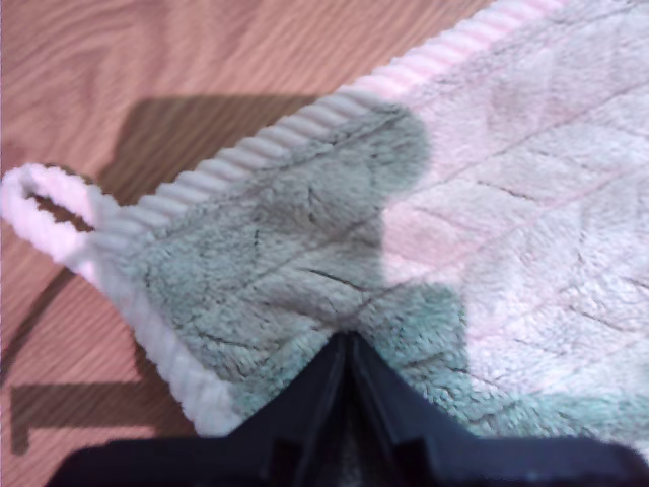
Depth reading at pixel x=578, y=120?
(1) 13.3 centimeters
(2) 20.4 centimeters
1
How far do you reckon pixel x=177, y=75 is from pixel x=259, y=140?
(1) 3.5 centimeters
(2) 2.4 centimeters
1
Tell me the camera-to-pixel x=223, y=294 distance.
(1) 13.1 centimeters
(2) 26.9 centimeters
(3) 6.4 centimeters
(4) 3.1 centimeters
1
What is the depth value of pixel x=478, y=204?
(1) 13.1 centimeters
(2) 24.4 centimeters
1
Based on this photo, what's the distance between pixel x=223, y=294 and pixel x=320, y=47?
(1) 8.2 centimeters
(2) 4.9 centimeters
1
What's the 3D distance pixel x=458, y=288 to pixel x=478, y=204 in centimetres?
2.5 centimeters.
